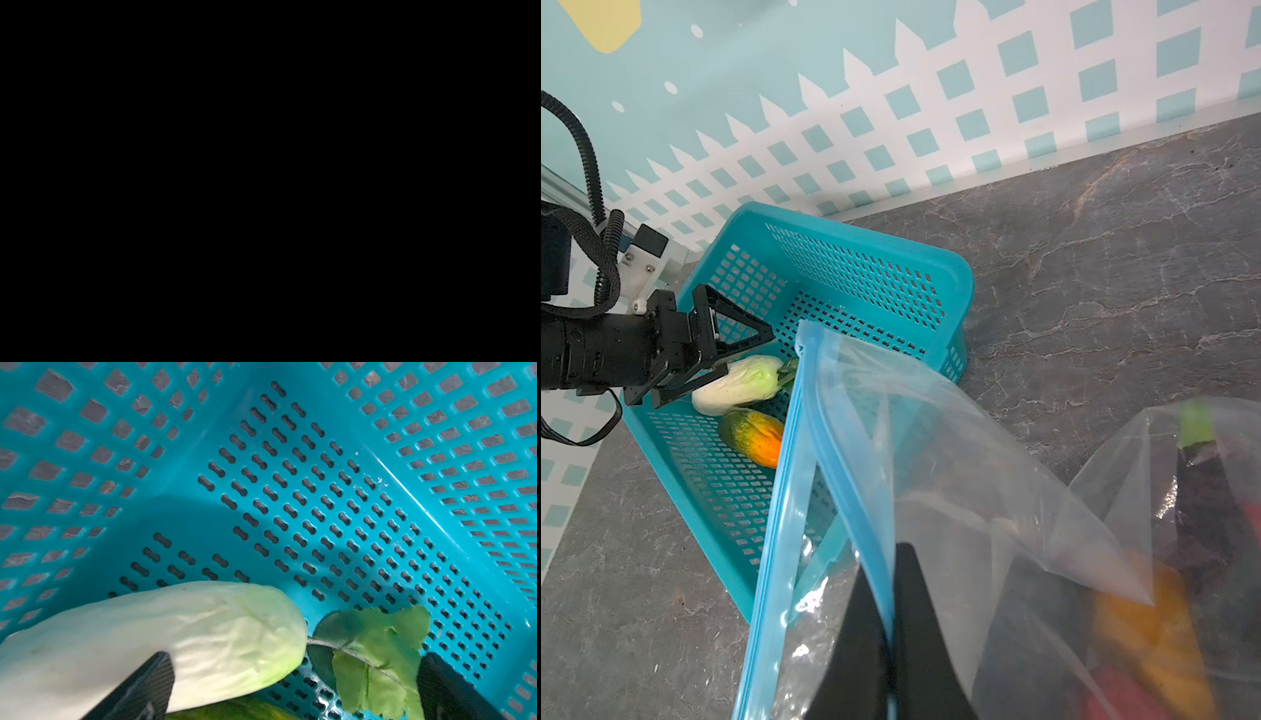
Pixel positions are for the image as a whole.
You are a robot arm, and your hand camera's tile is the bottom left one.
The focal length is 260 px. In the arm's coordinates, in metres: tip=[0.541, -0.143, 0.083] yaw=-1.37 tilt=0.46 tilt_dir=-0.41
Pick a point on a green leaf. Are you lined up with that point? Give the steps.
Green leaf: pixel (372, 655)
Going straight down, the gripper lands at: (273, 630)
Gap right in the image: about 0.050 m
Gap up in the image: about -0.016 m
Image right, in the arm's axes = (cos(yaw), sin(yaw)) = (cos(-1.37), sin(-1.37)) = (0.199, -0.980)
Image up, in the arm's axes = (-sin(yaw), cos(yaw)) = (0.980, 0.199)
Move = gap right * image right + gap up * image up = 0.050 * (0.199, -0.980) + (-0.016) * (0.980, 0.199) = (-0.006, -0.052) m
Goal = tip + move = (0.541, -0.143) + (-0.006, -0.052) = (0.535, -0.195) m
Distance to move = sqrt((-0.006)^2 + (-0.052)^2) = 0.052 m
Lined up (within 0.02 m)? 0.052 >= 0.02, so no
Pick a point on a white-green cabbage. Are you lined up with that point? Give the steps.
White-green cabbage: pixel (139, 651)
Going straight down, the gripper lands at: (273, 630)
Gap right in the image: about -0.055 m
Gap up in the image: about 0.001 m
Image right, in the arm's axes = (cos(yaw), sin(yaw)) = (cos(-1.37), sin(-1.37)) = (0.199, -0.980)
Image up, in the arm's axes = (-sin(yaw), cos(yaw)) = (0.980, 0.199)
Move = gap right * image right + gap up * image up = -0.055 * (0.199, -0.980) + 0.001 * (0.980, 0.199) = (-0.010, 0.054) m
Goal = tip + move = (0.541, -0.143) + (-0.010, 0.054) = (0.531, -0.089) m
Distance to move = sqrt((-0.010)^2 + 0.054^2) = 0.055 m
Lined up (within 0.02 m)? 0.055 >= 0.02, so no
